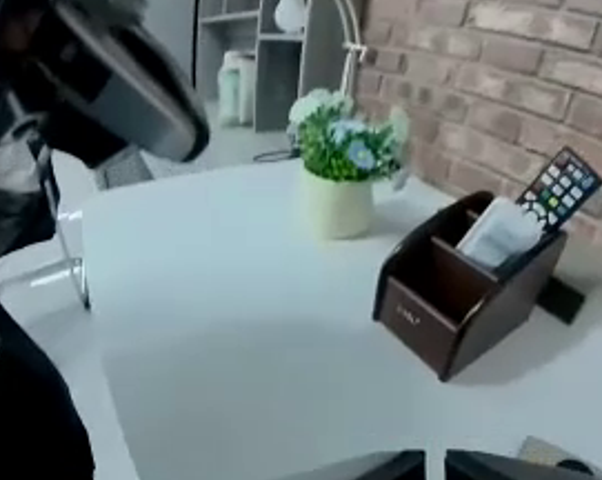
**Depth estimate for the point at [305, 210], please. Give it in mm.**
approximately 478 millimeters

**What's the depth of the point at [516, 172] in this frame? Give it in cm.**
approximately 49.8 centimeters

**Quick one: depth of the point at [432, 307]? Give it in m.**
approximately 0.256 meters

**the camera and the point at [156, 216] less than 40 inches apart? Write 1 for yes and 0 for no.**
1

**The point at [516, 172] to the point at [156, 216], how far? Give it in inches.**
approximately 22.9 inches

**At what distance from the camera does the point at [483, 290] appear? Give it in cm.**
approximately 24.8 centimeters

